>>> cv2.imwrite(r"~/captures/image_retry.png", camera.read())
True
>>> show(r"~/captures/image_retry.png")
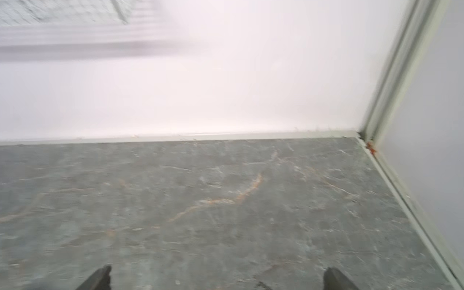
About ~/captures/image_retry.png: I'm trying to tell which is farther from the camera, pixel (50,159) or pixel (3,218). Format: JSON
{"answer": "pixel (50,159)"}
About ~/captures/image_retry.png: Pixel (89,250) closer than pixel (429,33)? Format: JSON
{"answer": true}
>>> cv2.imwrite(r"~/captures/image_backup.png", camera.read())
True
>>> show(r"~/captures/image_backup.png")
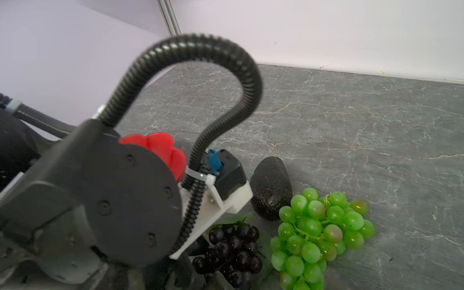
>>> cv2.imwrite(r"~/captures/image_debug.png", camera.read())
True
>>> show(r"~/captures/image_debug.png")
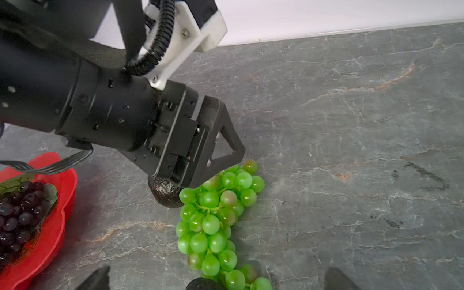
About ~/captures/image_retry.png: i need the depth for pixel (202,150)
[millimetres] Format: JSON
{"answer_mm": 503}
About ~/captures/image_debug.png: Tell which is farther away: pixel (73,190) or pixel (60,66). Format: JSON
{"answer": "pixel (73,190)"}
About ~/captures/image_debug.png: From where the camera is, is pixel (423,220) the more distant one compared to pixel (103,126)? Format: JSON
{"answer": true}
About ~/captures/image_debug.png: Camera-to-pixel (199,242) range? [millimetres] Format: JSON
{"answer_mm": 248}
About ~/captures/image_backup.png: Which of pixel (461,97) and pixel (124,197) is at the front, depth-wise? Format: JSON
{"answer": "pixel (124,197)"}
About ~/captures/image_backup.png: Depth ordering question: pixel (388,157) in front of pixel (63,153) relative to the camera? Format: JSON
{"answer": false}
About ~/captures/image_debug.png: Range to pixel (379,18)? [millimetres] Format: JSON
{"answer_mm": 479}
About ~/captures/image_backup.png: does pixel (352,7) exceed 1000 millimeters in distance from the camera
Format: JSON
{"answer": false}
